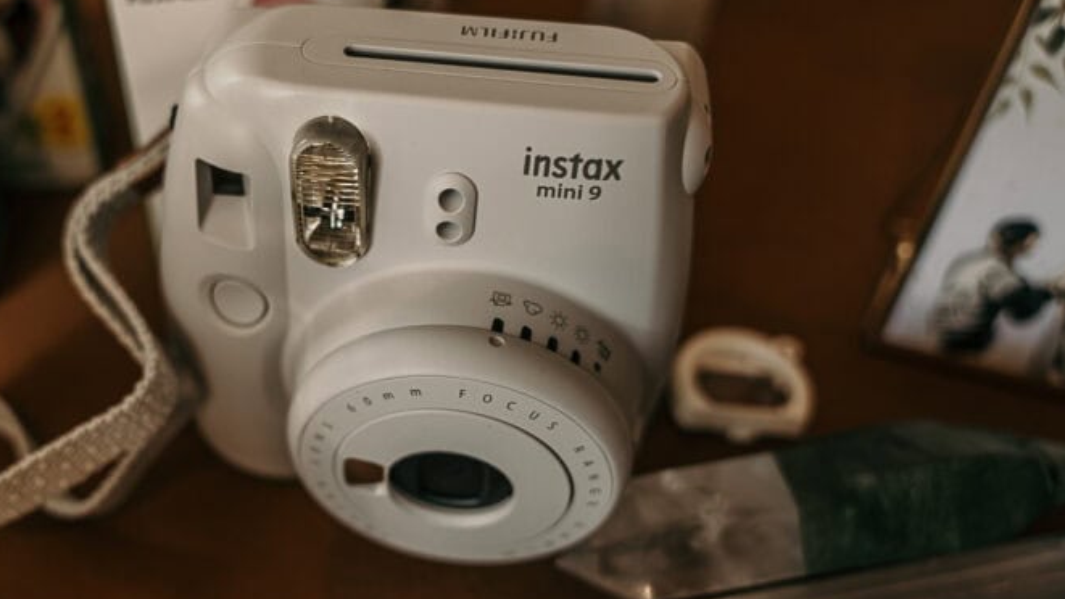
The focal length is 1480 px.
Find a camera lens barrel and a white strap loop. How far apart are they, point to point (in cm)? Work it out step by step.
Camera lens barrel: at (459, 443), depth ≈ 31.3 cm
White strap loop: at (89, 437), depth ≈ 33.6 cm
Offset across the image ≈ 8.2 cm
Depth offset = 33.6 - 31.3 = 2.3 cm
Distance = sqrt(offset across the image^2 + depth offset^2) = sqrt(8.2^2 + 2.3^2) = 8.5 cm
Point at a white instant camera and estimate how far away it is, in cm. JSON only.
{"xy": [432, 264], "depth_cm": 30.9}
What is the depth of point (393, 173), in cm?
29.8
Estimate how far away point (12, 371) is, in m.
0.389
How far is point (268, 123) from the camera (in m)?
0.298
